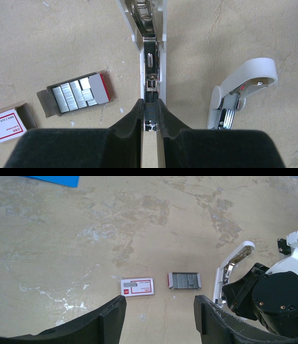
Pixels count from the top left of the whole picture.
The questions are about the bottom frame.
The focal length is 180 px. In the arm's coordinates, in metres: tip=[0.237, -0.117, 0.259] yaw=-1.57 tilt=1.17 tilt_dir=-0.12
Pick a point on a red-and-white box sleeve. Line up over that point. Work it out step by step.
Red-and-white box sleeve: at (137, 286)
Going straight down, the gripper lands at: (134, 316)
Gap right in the picture ≈ 0.001 m
Gap up in the picture ≈ 0.059 m
Picture right, in the arm's axes = (cos(yaw), sin(yaw)) = (cos(-1.57), sin(-1.57)) = (0.001, -1.000)
Picture up, in the arm's axes = (-sin(yaw), cos(yaw)) = (1.000, 0.001)
Move = gap right × picture right + gap up × picture up = 0.001 × (0.001, -1.000) + 0.059 × (1.000, 0.001) = (0.059, -0.001) m
Goal = tip + move = (0.237, -0.117) + (0.059, -0.001) = (0.296, -0.118) m
Distance to move = √(0.059² + (-0.001)²) = 0.059 m
Lined up to begin with (within 0.02 m)? 0.059 ≥ 0.02, so no
